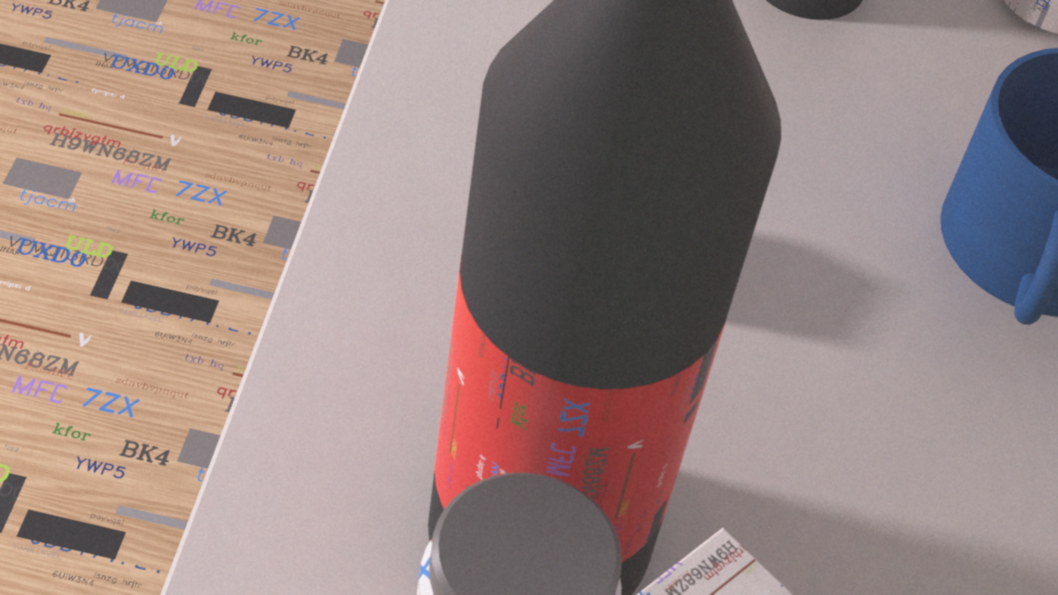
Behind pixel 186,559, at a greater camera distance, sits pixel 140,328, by 0.82 meters.
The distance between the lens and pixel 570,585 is 0.54 meters.
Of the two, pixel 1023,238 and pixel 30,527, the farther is pixel 30,527.
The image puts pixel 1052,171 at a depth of 0.86 meters.
